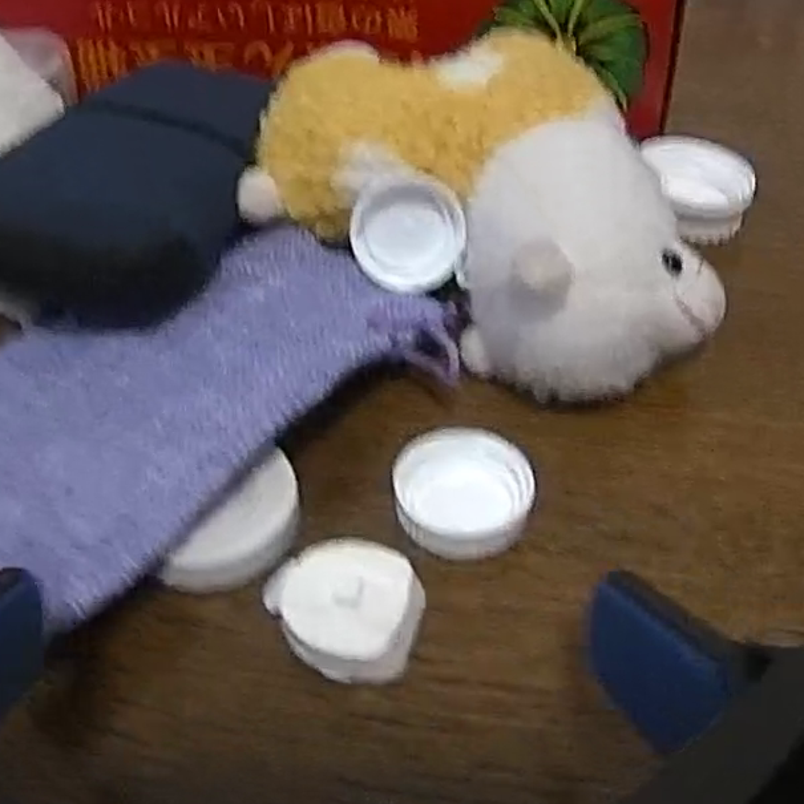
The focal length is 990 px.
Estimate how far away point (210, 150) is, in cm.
27.3
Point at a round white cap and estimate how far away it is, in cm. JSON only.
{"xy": [464, 492], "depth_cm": 20.6}
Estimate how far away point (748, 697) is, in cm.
8.0
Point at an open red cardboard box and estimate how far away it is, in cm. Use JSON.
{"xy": [269, 17], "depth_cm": 33.0}
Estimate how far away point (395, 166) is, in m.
0.260
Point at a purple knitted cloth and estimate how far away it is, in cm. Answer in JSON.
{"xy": [136, 429], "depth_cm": 21.9}
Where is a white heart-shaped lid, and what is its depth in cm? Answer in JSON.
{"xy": [348, 609], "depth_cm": 18.4}
